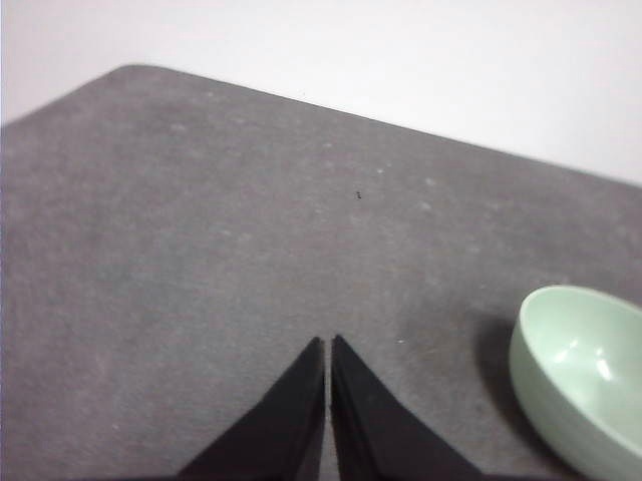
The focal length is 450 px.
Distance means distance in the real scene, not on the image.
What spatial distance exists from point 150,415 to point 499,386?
0.211 meters

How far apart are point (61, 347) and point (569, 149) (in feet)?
2.431

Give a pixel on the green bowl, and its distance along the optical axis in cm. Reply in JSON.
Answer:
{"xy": [582, 376], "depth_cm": 30.8}

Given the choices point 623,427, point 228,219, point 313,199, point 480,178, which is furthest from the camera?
point 480,178

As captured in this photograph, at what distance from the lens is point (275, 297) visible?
0.316m

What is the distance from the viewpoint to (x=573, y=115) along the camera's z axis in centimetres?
69.6

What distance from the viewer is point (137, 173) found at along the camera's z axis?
0.407m

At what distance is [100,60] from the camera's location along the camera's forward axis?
2.196ft

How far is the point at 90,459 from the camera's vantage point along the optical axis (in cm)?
20.0

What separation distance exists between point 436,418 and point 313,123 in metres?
0.463

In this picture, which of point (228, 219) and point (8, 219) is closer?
point (8, 219)

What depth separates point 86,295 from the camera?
276 millimetres

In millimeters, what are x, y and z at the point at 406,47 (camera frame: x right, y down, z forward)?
(111, -275, 649)

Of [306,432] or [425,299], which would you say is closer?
[306,432]

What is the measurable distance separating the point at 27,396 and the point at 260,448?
0.199 metres

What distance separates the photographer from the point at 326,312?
31.5cm

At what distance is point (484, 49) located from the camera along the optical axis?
64.8 centimetres

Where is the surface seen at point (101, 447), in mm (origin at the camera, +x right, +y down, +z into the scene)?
(-101, 93, 205)
